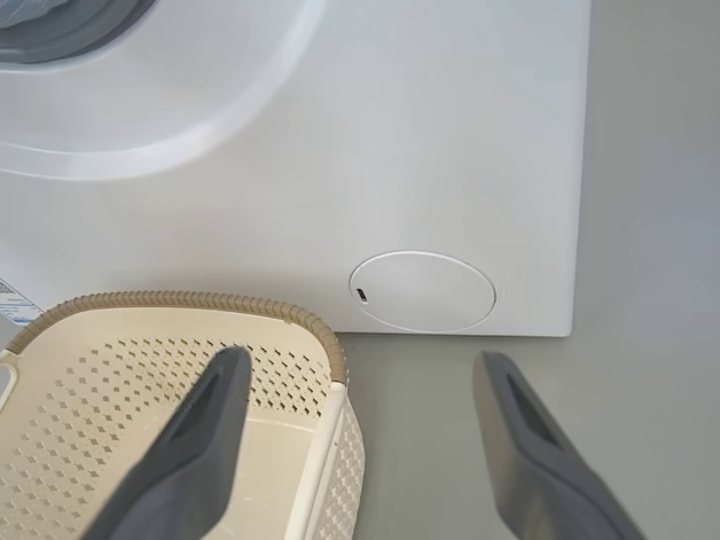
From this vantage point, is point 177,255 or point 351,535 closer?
point 351,535

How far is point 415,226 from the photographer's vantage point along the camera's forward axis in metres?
0.35

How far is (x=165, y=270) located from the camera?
1.487 feet

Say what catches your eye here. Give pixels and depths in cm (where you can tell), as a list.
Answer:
- basket (127, 458)
- washing machine (344, 90): 27.7 cm

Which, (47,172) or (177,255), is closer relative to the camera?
(47,172)

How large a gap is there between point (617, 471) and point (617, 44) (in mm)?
465

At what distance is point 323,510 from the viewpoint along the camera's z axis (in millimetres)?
297

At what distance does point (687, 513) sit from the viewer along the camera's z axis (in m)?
0.35

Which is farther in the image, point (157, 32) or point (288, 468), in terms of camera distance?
point (288, 468)

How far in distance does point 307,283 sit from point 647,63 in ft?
1.44

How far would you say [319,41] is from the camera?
257 mm

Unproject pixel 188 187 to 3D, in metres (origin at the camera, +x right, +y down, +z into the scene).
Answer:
(-0.110, -0.054, 0.360)

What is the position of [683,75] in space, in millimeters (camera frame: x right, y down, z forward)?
(326, -197, 569)

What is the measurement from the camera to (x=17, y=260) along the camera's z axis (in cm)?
48.1

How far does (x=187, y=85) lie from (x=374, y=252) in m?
0.16

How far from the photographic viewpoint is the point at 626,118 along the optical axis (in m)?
0.56

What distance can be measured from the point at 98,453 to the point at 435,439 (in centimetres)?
29.0

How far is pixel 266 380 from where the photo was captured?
17.41 inches
